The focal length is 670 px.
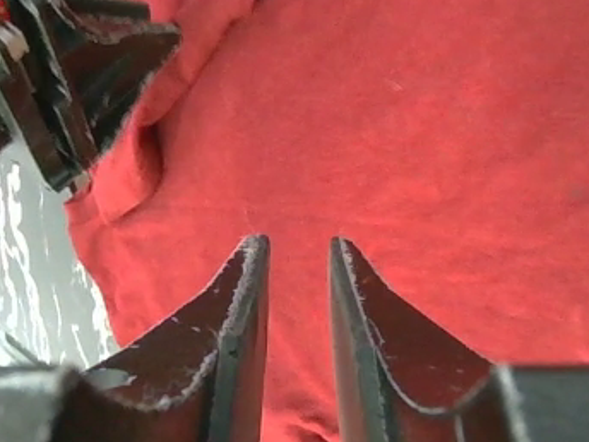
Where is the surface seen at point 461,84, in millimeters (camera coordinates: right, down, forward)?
(62, -51, 247)

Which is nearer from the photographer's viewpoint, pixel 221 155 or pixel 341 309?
pixel 341 309

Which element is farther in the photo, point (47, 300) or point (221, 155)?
point (47, 300)

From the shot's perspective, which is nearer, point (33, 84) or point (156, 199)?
point (33, 84)

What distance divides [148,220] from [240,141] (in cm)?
11.3

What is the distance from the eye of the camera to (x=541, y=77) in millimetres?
224

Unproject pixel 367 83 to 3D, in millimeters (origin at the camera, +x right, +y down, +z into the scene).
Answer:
(31, -58, 278)

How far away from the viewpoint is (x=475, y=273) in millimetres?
265

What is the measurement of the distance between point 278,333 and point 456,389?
29.8 cm

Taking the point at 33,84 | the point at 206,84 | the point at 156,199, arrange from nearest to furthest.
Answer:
the point at 33,84, the point at 206,84, the point at 156,199

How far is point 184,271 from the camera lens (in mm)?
418

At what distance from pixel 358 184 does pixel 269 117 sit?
0.061 metres

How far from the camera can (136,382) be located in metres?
0.075

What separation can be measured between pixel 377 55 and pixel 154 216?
0.677 ft

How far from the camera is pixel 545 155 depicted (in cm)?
23.1

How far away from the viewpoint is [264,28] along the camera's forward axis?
0.314 m

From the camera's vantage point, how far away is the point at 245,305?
4.47 inches

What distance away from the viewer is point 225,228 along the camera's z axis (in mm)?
376

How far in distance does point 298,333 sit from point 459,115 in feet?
0.503

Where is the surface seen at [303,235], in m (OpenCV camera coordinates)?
(0.005, 0.007, 0.331)

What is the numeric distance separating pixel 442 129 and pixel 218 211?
0.158 meters

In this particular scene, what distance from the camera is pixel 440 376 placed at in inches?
3.03

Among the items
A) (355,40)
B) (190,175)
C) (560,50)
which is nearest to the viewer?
(560,50)
